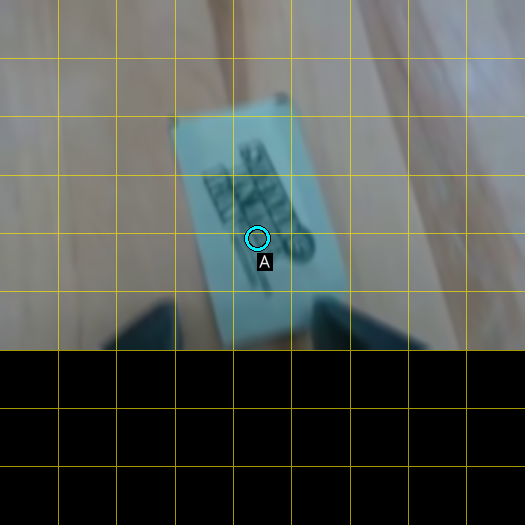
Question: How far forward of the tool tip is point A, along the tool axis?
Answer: 11 mm.

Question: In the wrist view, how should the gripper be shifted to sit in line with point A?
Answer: 5 mm right and 16 mm up.

